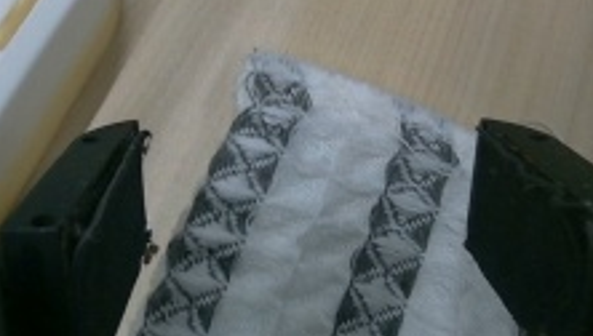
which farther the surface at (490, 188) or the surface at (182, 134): surface at (182, 134)
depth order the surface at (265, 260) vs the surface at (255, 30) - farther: surface at (255, 30)
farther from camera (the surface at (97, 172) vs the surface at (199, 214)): surface at (199, 214)
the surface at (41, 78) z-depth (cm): 12.0
